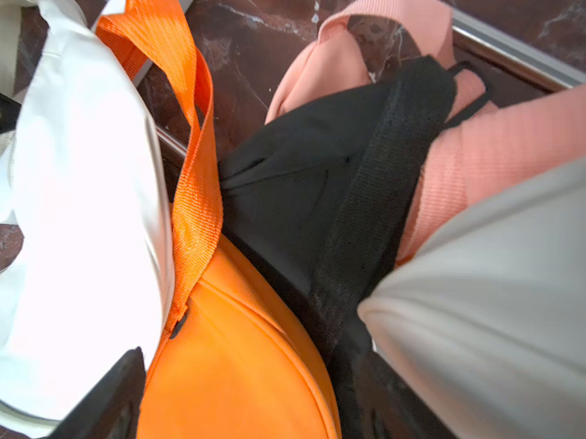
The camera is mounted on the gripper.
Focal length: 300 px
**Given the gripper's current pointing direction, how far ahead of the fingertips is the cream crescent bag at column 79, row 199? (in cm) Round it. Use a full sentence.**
Looking down the gripper's axis, the fingertips are behind the cream crescent bag at column 79, row 199 by 8 centimeters.

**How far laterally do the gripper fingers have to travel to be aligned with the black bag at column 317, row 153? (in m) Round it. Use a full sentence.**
The side-to-side move that centers the gripper on the black bag at column 317, row 153 is 0.03 meters right.

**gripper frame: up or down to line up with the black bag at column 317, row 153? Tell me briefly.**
It's up in the gripper's frame.

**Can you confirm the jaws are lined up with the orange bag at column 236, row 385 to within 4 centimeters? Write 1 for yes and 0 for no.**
0

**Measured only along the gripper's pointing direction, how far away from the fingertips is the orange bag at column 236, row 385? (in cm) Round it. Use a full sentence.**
The forward offset of the orange bag at column 236, row 385 from the gripper's fingertips along the tool axis is 5 centimeters.

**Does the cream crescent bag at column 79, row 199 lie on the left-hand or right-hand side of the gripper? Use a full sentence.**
Aligning the TCP with the cream crescent bag at column 79, row 199 requires a shift to the left.

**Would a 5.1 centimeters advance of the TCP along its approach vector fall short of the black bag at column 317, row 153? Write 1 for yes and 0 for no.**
1

